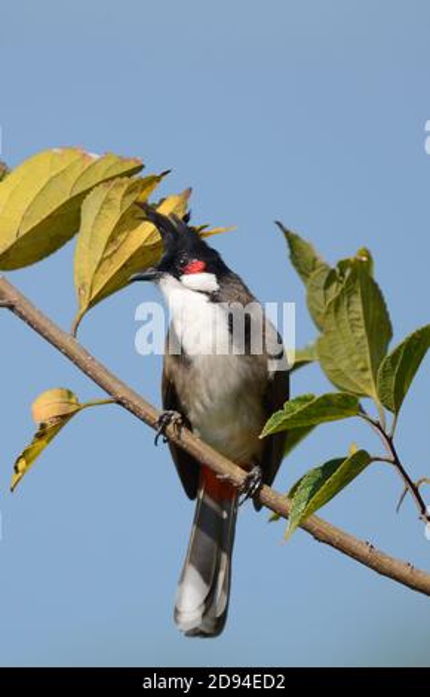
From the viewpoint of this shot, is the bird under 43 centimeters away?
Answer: No
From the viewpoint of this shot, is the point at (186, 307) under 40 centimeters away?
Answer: No
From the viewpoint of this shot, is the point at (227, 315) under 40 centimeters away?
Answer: No
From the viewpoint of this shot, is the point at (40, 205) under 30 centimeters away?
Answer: No
